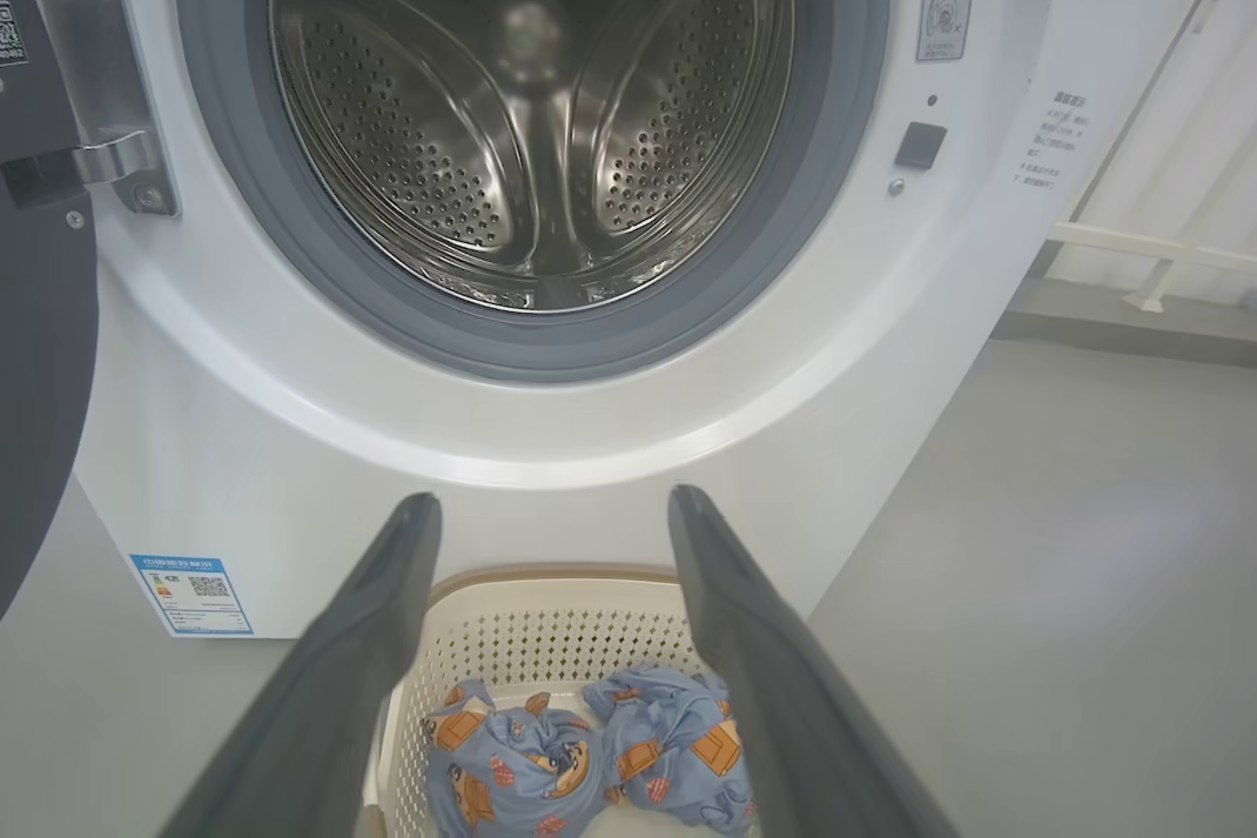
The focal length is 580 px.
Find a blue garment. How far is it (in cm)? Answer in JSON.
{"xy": [516, 783], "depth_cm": 37.8}
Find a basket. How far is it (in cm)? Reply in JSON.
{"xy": [531, 630], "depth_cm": 49.4}
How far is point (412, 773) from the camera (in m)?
0.399
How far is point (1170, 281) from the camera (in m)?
1.319
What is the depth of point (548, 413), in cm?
39.9
